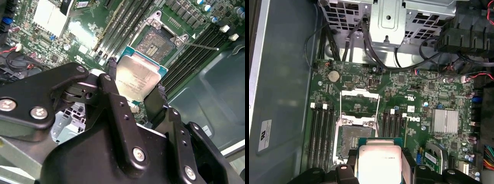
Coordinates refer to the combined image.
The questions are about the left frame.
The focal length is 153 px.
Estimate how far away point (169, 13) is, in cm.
21.9
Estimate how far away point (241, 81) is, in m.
0.188
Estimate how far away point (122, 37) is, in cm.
24.2
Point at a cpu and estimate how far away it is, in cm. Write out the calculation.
Location: (142, 72)
Opposite edges: (117, 65), (153, 87)
Size in the image = √((153 - 117)² + (87 - 65)²) = 42 px
Physical size ≈ 4.2 cm
Depth = focal length · physical size / size in the image = 153 · 4.2 / 42 = 15.3 cm
